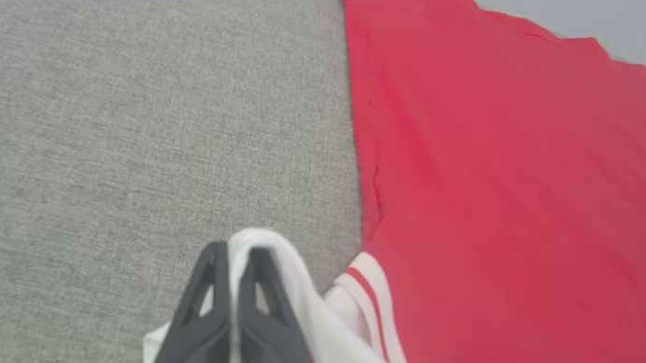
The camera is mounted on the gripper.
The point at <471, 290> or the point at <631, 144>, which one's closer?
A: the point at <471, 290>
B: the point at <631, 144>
A

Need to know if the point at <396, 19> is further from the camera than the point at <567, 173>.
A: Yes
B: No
A

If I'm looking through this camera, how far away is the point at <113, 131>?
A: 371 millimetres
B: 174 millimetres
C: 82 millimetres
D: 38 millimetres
B

